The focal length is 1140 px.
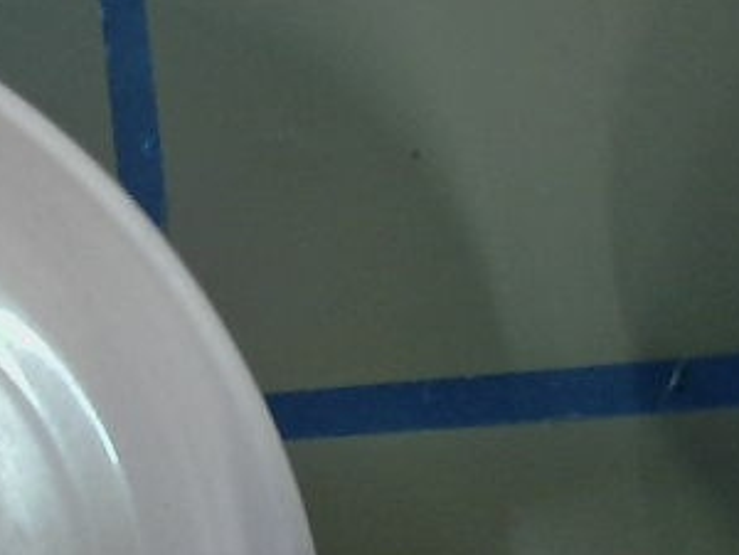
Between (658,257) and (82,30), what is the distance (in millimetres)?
123

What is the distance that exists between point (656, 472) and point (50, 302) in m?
0.12

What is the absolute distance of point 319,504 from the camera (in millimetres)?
232

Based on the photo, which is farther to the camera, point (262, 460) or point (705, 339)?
point (705, 339)

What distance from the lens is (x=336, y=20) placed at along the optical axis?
228 millimetres

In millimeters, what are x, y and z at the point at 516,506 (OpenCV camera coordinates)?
(28, 45, 228)

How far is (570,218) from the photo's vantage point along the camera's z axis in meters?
0.23

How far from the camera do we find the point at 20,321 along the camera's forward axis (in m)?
0.17

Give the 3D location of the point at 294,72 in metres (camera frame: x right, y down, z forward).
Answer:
(-0.015, -0.041, 0.229)

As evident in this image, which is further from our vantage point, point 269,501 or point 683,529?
point 683,529

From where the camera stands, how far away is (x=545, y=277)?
0.23 m

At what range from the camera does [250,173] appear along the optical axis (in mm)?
231

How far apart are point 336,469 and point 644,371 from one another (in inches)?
2.45

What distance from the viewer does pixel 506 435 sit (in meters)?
0.23

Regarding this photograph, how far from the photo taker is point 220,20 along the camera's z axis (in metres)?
0.23

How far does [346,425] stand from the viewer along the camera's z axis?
0.23 m

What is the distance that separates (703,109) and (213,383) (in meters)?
0.12

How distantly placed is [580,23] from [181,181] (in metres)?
0.08

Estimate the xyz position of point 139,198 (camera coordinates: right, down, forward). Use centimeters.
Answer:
(-4.8, -1.6, 23.3)

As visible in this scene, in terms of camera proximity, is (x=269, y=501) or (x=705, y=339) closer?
(x=269, y=501)

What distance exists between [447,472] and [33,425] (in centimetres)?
8.9
